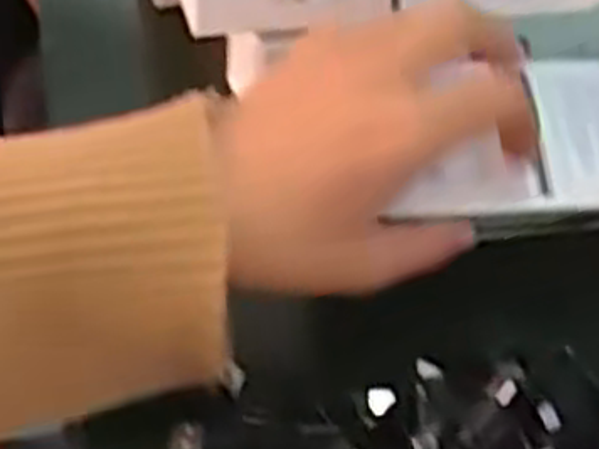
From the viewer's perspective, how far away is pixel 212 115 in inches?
15.40

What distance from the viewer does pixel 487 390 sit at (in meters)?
0.387

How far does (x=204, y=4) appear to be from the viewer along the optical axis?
18.03 inches

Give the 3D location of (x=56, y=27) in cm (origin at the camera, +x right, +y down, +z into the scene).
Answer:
(-14.5, -11.7, 70.5)

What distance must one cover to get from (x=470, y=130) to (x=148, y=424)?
0.478 feet

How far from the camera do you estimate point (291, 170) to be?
1.226 feet

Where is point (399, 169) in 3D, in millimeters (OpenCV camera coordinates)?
(32, -18, 387)

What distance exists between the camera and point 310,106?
1.265 feet

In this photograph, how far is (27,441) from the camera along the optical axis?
1.257 meters

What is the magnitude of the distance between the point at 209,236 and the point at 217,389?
0.072 metres

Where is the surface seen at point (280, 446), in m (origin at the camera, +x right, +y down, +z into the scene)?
(-0.007, 0.073, 0.402)

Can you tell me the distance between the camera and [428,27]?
39.9 centimetres

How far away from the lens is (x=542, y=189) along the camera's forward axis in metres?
0.433

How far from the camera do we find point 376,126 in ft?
1.245
